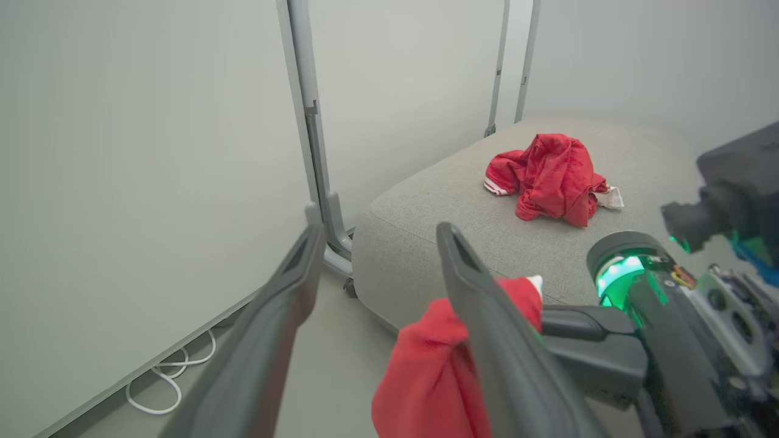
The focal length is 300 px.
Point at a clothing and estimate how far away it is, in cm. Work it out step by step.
Position in the image: (548, 169)
Edge pixels: (516, 150), (591, 216)
Apparent size = √((591 − 516)² + (216 − 150)²) = 100 px
Actual size ≈ 16.0 cm
Distance from the camera = focal length × actual size ÷ apparent size = 300 × 16.0 ÷ 100 = 48.0 cm
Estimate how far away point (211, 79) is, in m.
0.548
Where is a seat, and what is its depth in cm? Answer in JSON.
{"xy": [642, 156], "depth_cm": 70.3}
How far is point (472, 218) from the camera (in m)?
0.504
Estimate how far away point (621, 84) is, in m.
1.145
